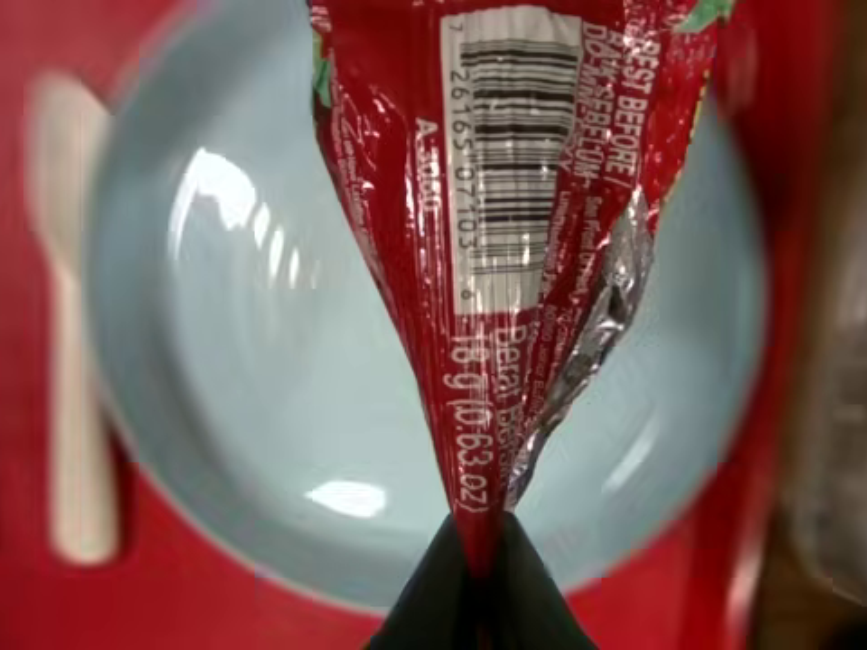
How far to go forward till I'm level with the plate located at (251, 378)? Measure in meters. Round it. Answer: 0.08 meters
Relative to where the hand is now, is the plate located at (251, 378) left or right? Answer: Left
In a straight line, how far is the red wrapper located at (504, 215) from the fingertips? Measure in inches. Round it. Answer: 2 inches
